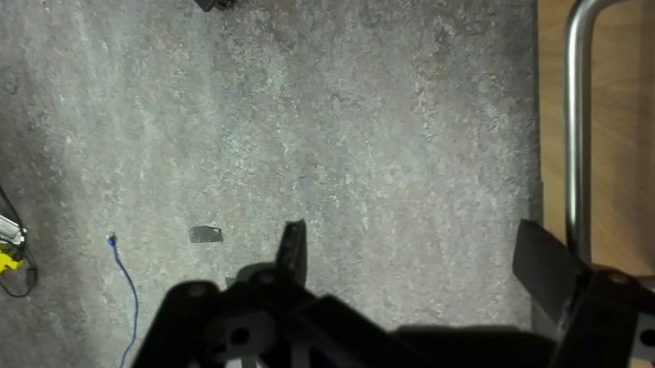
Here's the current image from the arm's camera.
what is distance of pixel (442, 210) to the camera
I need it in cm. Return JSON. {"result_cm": 95.3}
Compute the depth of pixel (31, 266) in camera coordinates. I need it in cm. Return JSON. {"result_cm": 130.6}
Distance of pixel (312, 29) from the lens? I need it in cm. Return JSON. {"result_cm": 89.4}
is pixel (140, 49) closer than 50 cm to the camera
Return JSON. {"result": false}
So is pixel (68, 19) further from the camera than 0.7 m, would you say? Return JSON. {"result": true}
